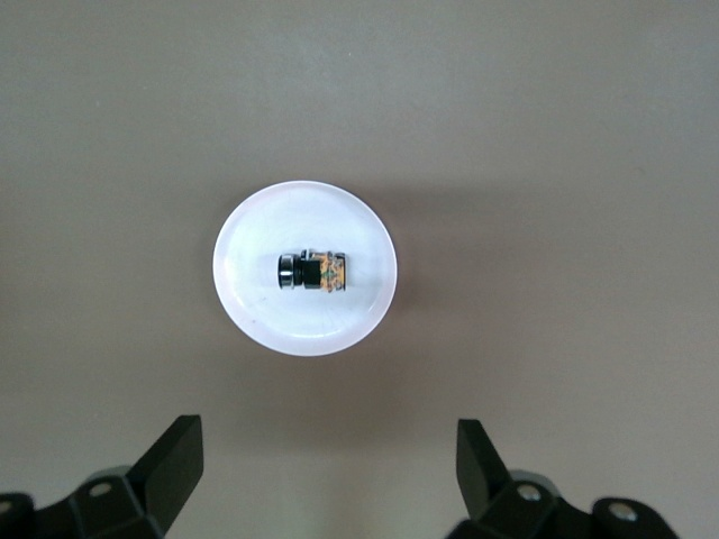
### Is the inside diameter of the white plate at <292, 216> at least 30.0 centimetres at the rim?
nope

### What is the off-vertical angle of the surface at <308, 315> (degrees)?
90

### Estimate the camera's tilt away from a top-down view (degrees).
17

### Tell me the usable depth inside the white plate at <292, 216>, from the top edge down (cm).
1.7

